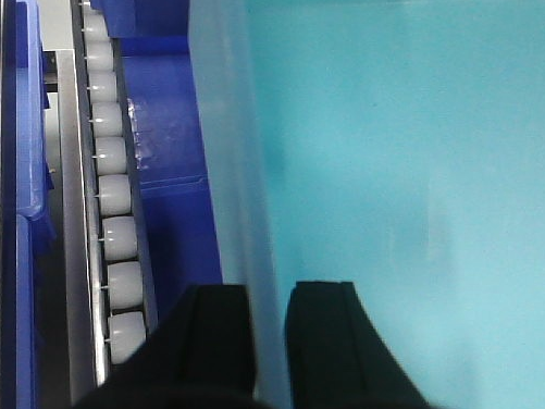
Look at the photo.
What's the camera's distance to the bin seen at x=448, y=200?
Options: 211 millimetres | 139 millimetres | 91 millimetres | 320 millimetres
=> 211 millimetres
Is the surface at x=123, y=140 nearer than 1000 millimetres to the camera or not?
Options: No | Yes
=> Yes
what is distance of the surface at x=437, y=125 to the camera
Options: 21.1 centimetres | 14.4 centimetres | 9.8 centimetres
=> 21.1 centimetres
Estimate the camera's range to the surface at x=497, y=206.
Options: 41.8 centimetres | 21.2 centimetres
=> 21.2 centimetres
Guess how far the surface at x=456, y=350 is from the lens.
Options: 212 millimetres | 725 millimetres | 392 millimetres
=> 212 millimetres
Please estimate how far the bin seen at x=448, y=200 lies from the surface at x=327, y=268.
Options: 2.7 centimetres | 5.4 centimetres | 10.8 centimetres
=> 5.4 centimetres
